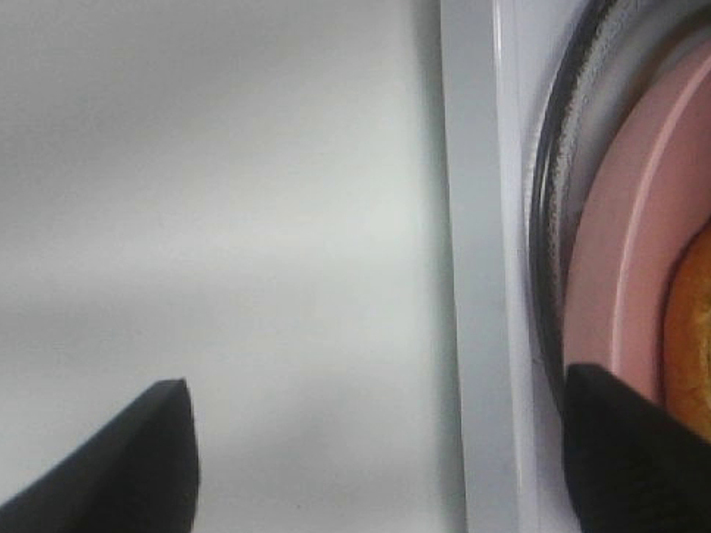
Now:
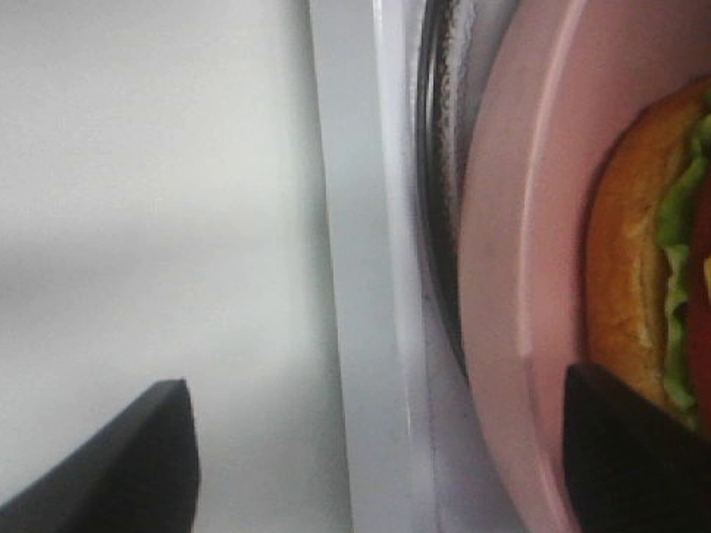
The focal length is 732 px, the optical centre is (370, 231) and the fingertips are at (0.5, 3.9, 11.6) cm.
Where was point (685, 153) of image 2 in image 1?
out of view
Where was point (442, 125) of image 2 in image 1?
[550, 231]
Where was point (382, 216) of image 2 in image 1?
[501, 298]
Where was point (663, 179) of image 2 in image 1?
out of view
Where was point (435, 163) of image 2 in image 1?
[544, 259]
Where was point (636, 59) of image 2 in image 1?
[710, 175]
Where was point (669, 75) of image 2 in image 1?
out of view
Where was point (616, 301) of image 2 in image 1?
[687, 372]
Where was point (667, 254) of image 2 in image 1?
out of view
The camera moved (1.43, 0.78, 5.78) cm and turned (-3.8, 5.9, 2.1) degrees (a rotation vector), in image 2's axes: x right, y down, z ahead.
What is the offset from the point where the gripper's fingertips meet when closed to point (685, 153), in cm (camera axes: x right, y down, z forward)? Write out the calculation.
Same point in image 1: out of view, so can't triangulate
Depth by eye ≈ 17.7 cm
Right of the camera = (x - centre x) × depth / focal length = (685 - 370) × 17.7 / 732 = 7.6 cm
Down from the camera = (y - centre y) × depth / focal length = (153 - 231) × 17.7 / 732 = -1.9 cm
Offset = (right, down, depth) - fingertips = (7.6, -1.9, 17.7) - (0.5, 3.9, 11.6) = (7.1, -5.8, 6.1) cm
Would closing now pinch that exact spot? no
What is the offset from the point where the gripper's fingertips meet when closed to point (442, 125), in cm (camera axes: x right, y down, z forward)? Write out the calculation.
Same point in image 1: (550, 231)
Lens distortion: small
Without the rotation = (550, 231) rotated by (3.8, -5.9, -2.1) degrees = (471, 178)
Shift in y = 178 - 125 = 53 px
Pixels from centre = 178 - 231 = -53 px
Depth = (focal length × move down - pixels from centre × move ahead) / shift = (732 × 0.78 - (-53) × 5.78) / 53 = (570.96 - (-306.34)) / 53 = 877.3 / 53 = 16.6 cm
Right of the camera = (x - centre x) × depth / focal length = (442 - 370) × 16.6 / 732 = 1.6 cm
Down from the camera = (y - centre y) × depth / focal length = (125 - 231) × 16.6 / 732 = -2.4 cm
Offset = (right, down, depth) - fingertips = (1.6, -2.4, 16.6) - (0.5, 3.9, 11.6) = (1.1, -6.3, 5.0) cm
Would closing now pinch that exact spot? no
